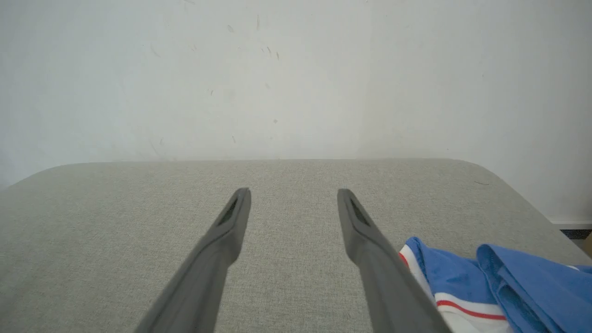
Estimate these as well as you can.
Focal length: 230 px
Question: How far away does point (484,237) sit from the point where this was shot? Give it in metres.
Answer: About 0.264 metres.

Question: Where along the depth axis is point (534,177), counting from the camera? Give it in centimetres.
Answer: About 58.8 centimetres.

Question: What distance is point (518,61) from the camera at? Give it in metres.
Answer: About 0.473 metres.

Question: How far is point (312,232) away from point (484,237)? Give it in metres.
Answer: About 0.203 metres.

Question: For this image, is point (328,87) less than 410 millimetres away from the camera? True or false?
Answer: False.

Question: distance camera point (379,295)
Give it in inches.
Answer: About 2.5 inches.

